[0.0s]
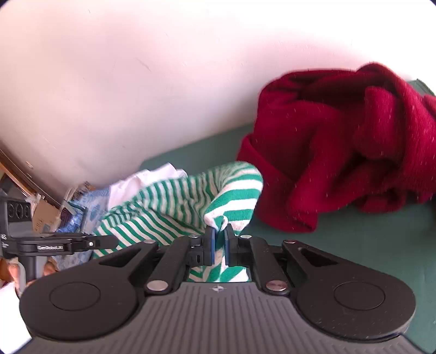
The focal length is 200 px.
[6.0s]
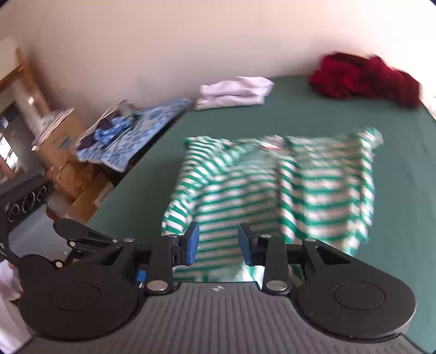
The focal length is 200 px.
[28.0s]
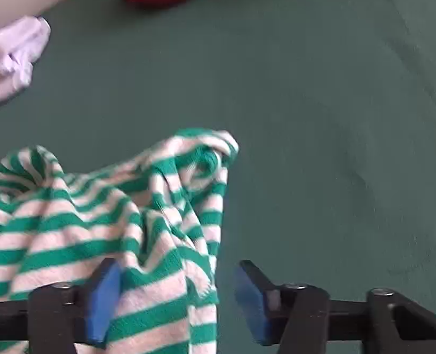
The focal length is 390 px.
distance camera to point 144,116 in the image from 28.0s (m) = 0.33
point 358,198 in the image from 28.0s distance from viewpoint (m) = 0.21
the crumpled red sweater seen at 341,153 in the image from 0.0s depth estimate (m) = 0.18
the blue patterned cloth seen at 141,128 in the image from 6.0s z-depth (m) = 0.76
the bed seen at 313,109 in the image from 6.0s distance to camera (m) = 0.43
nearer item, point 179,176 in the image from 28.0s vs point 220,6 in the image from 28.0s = point 179,176 in the image from 28.0s
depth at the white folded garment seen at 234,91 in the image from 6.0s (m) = 0.57
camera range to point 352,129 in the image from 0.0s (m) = 0.17
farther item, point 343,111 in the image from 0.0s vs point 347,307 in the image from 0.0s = point 343,111 in the image from 0.0s
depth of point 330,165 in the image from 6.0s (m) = 0.21
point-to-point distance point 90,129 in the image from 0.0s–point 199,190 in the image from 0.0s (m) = 0.54
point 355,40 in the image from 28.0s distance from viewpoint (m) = 0.27
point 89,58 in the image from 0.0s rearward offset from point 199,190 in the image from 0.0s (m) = 0.06
